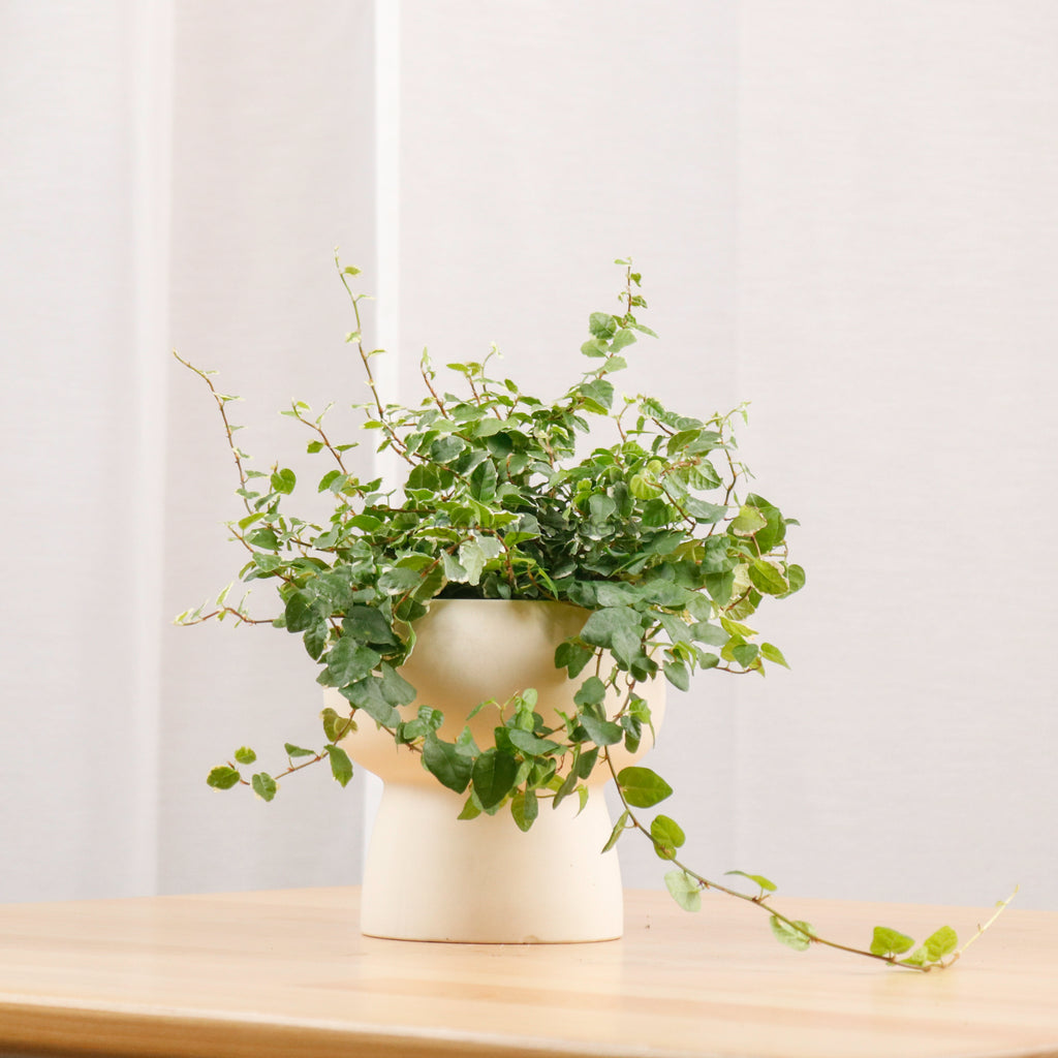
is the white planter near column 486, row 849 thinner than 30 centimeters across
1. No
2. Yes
2
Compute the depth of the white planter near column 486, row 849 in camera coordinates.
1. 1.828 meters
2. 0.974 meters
2
